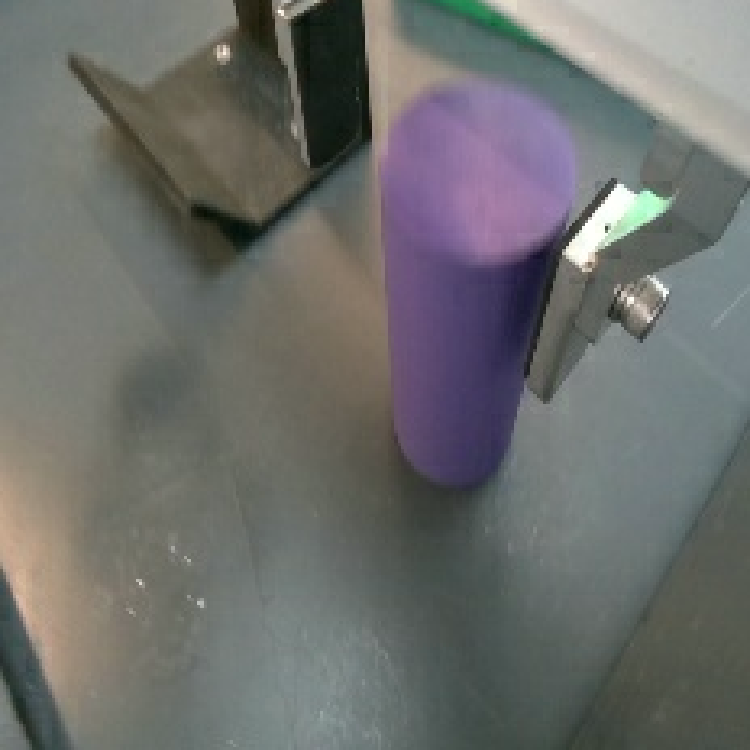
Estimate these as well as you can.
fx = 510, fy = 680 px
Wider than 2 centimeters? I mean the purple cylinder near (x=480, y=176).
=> yes
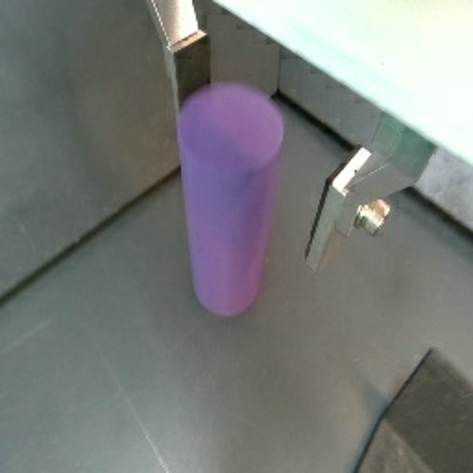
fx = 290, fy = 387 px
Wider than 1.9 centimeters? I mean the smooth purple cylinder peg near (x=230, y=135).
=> yes
